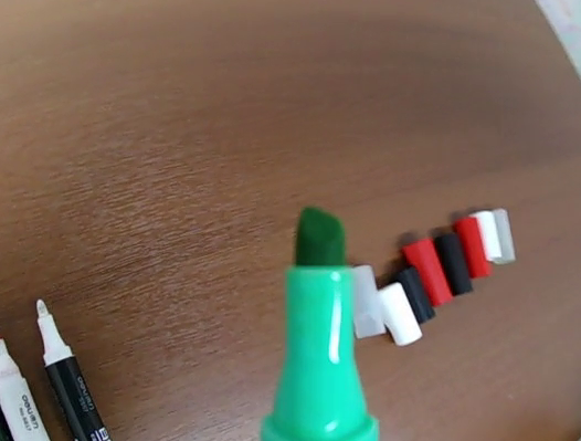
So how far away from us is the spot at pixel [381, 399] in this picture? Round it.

Approx. 23 cm

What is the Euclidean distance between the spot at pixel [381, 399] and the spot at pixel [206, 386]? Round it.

Approx. 9 cm

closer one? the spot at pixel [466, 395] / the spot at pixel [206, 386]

The spot at pixel [206, 386]

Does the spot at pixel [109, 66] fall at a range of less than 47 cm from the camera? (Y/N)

Y

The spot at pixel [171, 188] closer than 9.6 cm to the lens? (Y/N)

N

